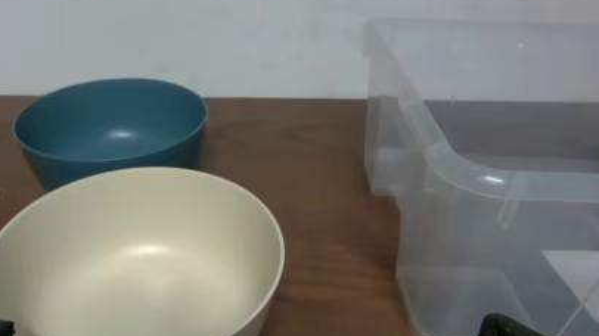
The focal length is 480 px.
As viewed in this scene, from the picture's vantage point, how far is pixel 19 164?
1.426 ft

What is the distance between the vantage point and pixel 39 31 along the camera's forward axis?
53.1cm

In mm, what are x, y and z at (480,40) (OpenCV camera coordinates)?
(159, -114, 453)

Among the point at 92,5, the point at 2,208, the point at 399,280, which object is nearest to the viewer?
the point at 399,280

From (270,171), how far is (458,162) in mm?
248

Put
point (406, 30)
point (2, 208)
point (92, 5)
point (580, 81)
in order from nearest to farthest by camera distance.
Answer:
point (2, 208), point (406, 30), point (580, 81), point (92, 5)

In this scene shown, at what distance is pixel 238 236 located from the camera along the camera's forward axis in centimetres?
30.4

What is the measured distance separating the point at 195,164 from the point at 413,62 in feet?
0.719

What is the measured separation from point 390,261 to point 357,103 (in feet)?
0.920

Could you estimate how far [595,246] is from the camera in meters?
0.241

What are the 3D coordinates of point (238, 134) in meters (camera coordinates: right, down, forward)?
(-0.067, -0.036, 0.513)

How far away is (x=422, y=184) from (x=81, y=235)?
21.7 cm

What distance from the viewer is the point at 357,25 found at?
0.566 m

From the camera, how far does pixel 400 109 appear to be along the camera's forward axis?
0.278 meters

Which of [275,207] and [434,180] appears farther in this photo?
[275,207]

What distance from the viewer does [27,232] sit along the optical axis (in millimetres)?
269

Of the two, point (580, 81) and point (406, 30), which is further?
point (580, 81)

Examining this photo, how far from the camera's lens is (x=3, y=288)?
24.0 cm

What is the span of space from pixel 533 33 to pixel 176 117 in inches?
13.08

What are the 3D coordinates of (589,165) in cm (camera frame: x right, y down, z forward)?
(28.0, -0.2, 50.6)

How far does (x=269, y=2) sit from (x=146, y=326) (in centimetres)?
38.9

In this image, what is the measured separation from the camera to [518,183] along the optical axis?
8.63 inches
